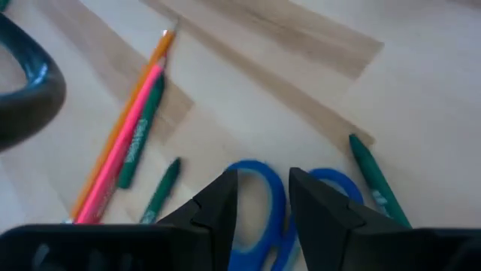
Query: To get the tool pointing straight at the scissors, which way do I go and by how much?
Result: 0.7 cm left, 4.1 cm down
